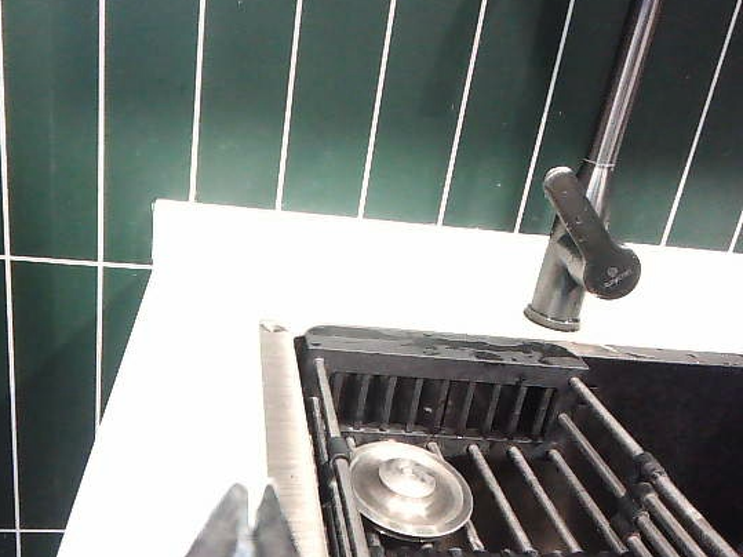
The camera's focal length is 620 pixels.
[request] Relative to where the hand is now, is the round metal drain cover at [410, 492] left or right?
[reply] right
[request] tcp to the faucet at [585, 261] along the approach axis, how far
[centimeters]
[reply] ~34.0 centimeters
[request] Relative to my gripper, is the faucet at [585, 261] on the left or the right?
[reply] right
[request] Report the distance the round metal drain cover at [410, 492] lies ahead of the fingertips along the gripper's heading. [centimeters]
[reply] ~20.8 centimeters
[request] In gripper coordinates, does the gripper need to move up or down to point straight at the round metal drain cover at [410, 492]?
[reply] down
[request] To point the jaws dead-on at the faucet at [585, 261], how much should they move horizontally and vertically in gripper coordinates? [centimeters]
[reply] 20.6 centimeters right; 14.8 centimeters down
